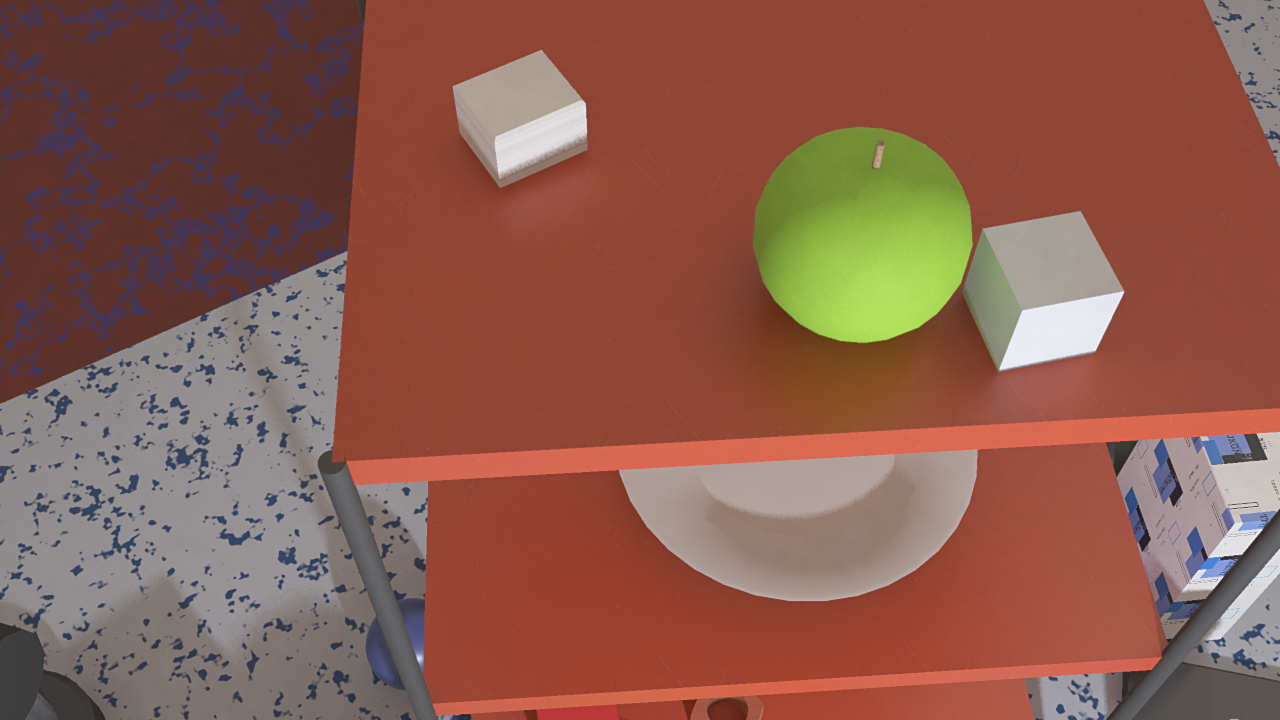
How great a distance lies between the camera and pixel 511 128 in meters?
0.472

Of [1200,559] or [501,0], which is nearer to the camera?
[501,0]

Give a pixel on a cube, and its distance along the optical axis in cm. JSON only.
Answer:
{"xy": [1041, 291], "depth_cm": 42.1}

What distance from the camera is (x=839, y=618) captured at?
2.053ft

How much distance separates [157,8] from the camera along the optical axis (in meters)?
2.304

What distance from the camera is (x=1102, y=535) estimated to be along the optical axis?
65.0 cm

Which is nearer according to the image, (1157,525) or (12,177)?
(1157,525)

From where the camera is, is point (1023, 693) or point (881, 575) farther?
point (1023, 693)

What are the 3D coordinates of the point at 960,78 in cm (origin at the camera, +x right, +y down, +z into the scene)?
(12.5, -11.0, 52.4)

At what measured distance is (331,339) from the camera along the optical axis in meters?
1.000

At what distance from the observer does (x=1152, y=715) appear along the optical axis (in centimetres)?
82.8

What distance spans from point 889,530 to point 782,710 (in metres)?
0.228

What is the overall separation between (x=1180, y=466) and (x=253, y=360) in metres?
0.639

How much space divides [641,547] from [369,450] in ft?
0.800

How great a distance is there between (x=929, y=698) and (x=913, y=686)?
1.2 centimetres

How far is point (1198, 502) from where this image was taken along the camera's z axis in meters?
0.761

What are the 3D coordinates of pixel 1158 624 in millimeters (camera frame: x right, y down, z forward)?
(242, 123, 624)

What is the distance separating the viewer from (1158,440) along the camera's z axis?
80.5 cm
